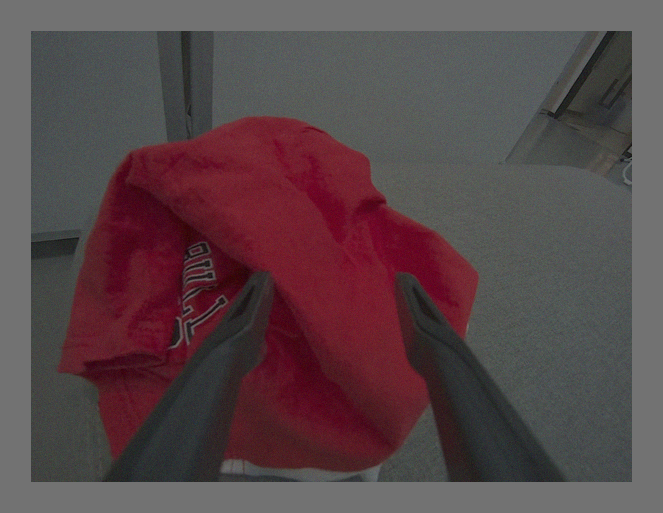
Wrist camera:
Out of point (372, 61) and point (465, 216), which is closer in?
Point (465, 216).
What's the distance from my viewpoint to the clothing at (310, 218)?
15.2 centimeters.
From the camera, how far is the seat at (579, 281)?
30.5 centimeters.
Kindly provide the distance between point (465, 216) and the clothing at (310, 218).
24.7 centimeters.
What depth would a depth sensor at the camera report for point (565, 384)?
21.5 centimeters.
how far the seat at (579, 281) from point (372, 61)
49.9 centimeters.
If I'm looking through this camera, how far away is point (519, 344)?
22.9 centimeters.
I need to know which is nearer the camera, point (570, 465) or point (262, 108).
Point (570, 465).
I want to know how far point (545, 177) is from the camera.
50.1 centimeters.
